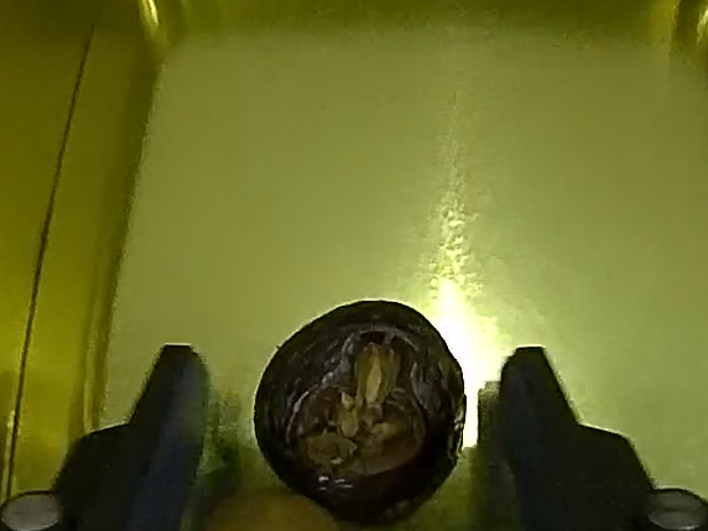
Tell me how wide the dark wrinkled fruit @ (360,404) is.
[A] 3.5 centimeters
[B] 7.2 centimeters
[A] 3.5 centimeters
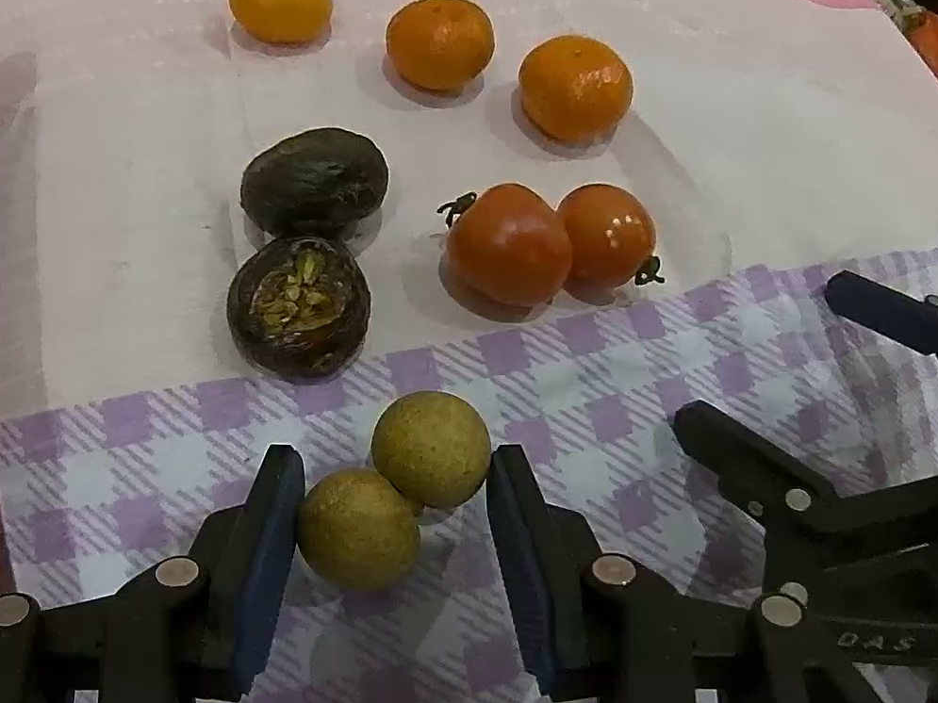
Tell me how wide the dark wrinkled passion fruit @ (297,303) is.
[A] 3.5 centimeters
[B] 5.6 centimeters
[A] 3.5 centimeters
